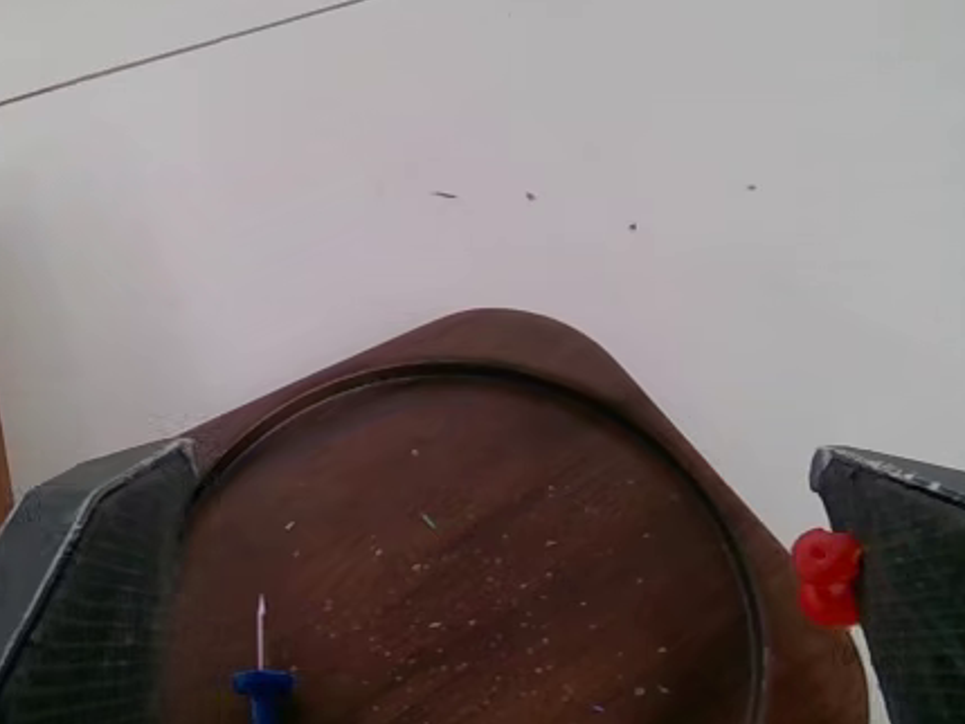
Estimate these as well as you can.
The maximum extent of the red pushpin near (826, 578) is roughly 11 mm.
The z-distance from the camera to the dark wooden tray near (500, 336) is 158 mm.
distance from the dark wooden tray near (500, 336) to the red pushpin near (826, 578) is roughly 74 mm
